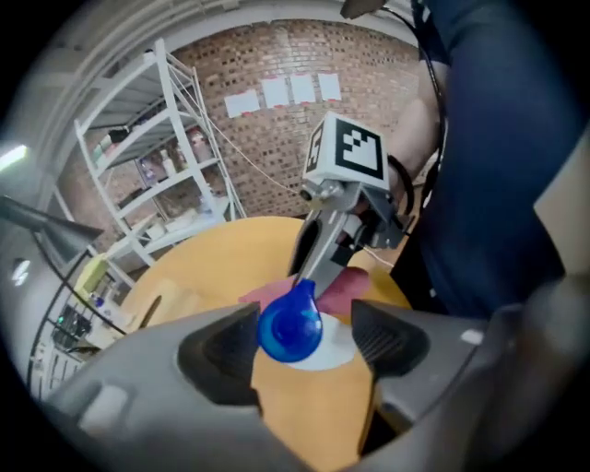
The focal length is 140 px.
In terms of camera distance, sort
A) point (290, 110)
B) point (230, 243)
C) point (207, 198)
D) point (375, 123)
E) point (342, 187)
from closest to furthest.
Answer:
1. point (342, 187)
2. point (230, 243)
3. point (207, 198)
4. point (290, 110)
5. point (375, 123)

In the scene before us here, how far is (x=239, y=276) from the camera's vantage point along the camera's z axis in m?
0.349

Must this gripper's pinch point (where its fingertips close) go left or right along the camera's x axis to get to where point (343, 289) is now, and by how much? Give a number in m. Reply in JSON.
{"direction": "right", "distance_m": 0.041}

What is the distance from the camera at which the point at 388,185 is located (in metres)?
0.118

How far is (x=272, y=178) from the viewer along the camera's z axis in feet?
4.653

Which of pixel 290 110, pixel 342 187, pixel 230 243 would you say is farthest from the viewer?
pixel 290 110

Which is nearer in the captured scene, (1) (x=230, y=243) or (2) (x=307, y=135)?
(1) (x=230, y=243)

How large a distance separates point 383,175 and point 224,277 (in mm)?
416

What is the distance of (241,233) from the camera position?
0.507 metres

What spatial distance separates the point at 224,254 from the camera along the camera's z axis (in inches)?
16.83

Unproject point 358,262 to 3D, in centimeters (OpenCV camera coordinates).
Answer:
(14.0, 7.0, 32.2)

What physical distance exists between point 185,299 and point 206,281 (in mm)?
106

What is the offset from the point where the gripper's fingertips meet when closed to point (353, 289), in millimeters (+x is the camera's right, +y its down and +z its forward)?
(54, 12, 41)

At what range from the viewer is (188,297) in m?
0.251

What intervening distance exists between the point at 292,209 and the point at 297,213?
83 mm

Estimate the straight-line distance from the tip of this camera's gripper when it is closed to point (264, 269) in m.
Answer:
0.269

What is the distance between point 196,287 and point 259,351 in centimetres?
27.1

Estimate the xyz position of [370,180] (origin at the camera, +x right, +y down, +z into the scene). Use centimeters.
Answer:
(6.1, -4.8, 11.1)

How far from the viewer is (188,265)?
16.32 inches

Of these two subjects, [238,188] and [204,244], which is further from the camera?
[238,188]

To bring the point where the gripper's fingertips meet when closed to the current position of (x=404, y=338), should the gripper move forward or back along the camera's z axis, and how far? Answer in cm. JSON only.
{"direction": "back", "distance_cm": 7.0}

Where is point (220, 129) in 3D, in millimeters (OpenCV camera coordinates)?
(-748, -975, 1002)

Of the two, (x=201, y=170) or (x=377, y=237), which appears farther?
(x=201, y=170)

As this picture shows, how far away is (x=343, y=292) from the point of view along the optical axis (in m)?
0.149

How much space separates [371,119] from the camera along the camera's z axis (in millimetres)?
1226

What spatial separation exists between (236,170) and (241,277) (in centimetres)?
129.8

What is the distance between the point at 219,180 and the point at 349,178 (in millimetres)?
1541
